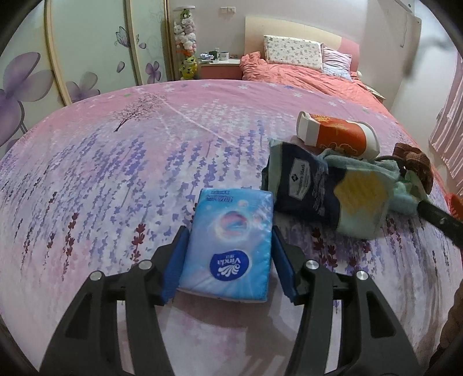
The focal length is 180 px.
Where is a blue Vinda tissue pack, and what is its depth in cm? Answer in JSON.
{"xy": [227, 260], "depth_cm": 9.1}
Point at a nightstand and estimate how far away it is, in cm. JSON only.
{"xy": [224, 69], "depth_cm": 153.1}
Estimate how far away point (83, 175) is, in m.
0.160
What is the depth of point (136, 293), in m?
0.053
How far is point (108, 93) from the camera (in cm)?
34.2
